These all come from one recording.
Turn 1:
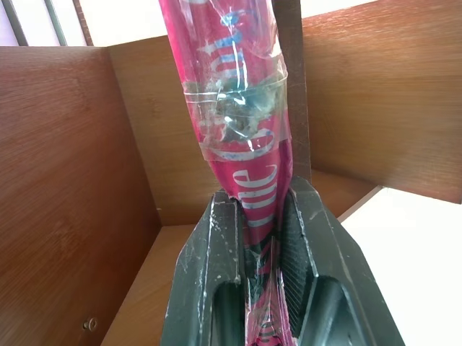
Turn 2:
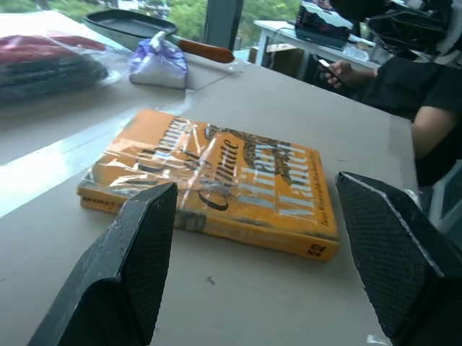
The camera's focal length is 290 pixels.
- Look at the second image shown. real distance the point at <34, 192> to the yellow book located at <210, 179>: 15.3 cm.
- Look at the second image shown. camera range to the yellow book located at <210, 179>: 27.2 cm.
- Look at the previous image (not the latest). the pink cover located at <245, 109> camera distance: 6.3 cm.
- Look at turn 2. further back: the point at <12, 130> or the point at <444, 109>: The point at <444, 109>.
